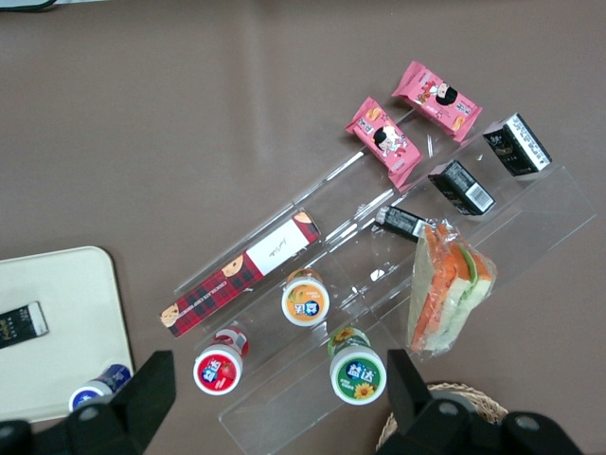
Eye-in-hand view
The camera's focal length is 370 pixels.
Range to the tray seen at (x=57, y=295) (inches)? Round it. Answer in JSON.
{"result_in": 23}
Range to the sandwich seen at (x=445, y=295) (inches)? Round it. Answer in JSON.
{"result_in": 14}
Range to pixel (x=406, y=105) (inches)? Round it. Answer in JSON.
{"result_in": 23}
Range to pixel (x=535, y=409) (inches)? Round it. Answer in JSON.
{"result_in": 23}
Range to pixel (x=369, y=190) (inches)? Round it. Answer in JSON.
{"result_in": 23}
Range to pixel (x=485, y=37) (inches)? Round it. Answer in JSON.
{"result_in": 22}
